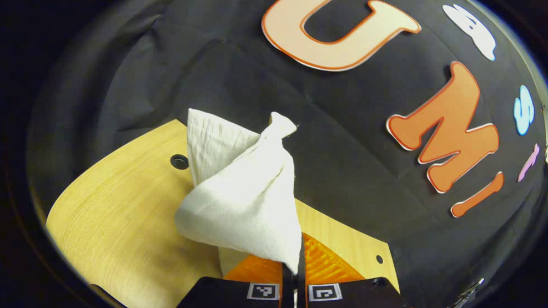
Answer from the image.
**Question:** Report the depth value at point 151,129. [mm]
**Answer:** 481 millimeters

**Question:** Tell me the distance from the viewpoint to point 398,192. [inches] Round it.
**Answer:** 18 inches

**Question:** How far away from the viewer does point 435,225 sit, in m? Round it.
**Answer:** 0.45 meters

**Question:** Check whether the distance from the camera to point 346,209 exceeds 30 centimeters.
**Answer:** yes

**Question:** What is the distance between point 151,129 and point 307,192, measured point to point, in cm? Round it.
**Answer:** 58 centimeters

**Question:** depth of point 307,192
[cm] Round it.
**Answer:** 58 centimeters

